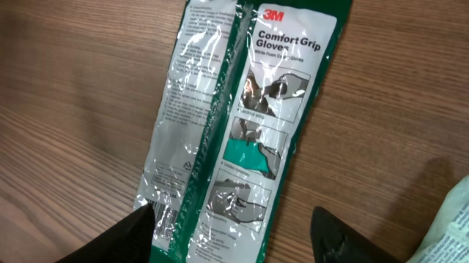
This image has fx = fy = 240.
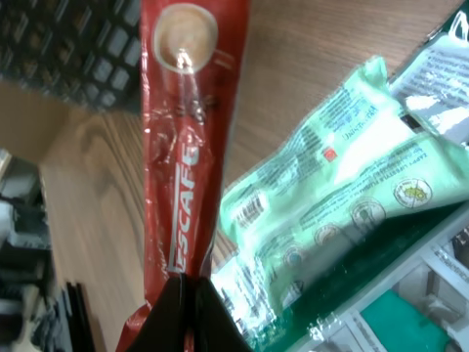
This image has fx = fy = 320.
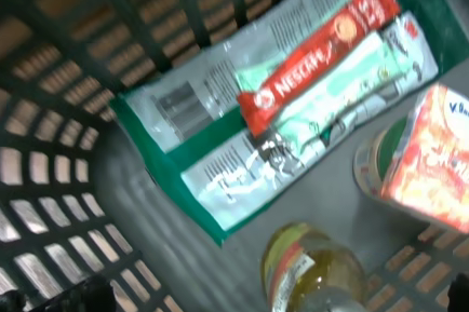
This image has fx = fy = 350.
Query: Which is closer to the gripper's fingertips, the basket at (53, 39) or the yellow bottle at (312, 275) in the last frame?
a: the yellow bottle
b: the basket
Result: a: the yellow bottle
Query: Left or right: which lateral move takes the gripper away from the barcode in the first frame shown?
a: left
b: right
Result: b: right
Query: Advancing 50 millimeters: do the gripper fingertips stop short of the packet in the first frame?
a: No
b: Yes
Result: b: Yes
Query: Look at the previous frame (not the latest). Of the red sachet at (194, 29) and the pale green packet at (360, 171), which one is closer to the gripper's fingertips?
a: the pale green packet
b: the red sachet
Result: b: the red sachet
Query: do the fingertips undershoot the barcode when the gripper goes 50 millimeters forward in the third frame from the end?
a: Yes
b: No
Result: a: Yes
